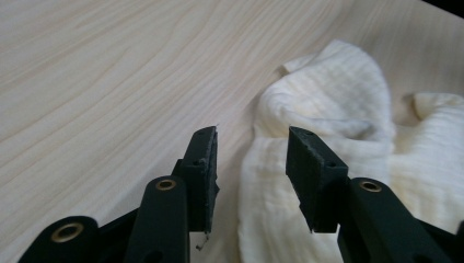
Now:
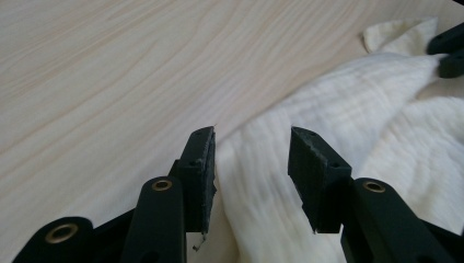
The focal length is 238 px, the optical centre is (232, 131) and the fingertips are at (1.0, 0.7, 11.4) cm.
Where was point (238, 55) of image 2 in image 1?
[215, 59]
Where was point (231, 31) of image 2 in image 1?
[207, 35]
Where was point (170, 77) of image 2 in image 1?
[143, 84]
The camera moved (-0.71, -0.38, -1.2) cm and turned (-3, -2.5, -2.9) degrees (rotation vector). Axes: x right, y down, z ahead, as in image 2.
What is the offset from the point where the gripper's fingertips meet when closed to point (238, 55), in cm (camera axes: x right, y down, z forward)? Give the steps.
In image 1: (215, 59)
Lens distortion: small
With the camera's turn undone = (215, 59) rotated by (3, 2.5, 2.9) degrees = (229, 45)
Shift in y = 45 - 55 = -10 px
Pixels from centre = 45 - 131 = -86 px
Depth = (focal length * move down - pixels from centre * move ahead) / shift = (238 * (-0.38) - (-86) * (-1.2)) / (-10) = (-90.44 - 103.2) / (-10) = -193.64 / (-10) = 19.4 cm
Right of the camera = (x - centre x) * depth / focal length = (238 - 232) * 19.4 / 238 = 0.5 cm
Down from the camera = (y - centre y) * depth / focal length = (55 - 131) * 19.4 / 238 = -6.2 cm
From the fingertips = (right, down, depth) - fingertips = (0.5, -6.2, 19.4) - (1.0, 0.7, 11.4) = (-0.5, -6.9, 8.0) cm
Would closing now pinch that exact spot? no
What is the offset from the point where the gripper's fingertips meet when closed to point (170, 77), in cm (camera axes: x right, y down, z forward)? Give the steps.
In image 1: (143, 84)
Lens distortion: small
With the camera's turn undone = (143, 84) rotated by (3, 2.5, 2.9) degrees = (156, 68)
Shift in x = 156 - 170 = -14 px
Pixels from centre = 156 - 232 = -76 px
Depth = (focal length * move right - pixels from centre * move ahead) / shift = (238 * (-0.71) - (-76) * (-1.2)) / (-14) = (-168.98 - 91.2) / (-14) = -260.18 / (-14) = 18.6 cm
Right of the camera = (x - centre x) * depth / focal length = (170 - 232) * 18.6 / 238 = -4.8 cm
Down from the camera = (y - centre y) * depth / focal length = (77 - 131) * 18.6 / 238 = -4.2 cm
From the fingertips = (right, down, depth) - fingertips = (-4.8, -4.2, 18.6) - (1.0, 0.7, 11.4) = (-5.8, -4.9, 7.2) cm
Would closing now pinch that exact spot? no
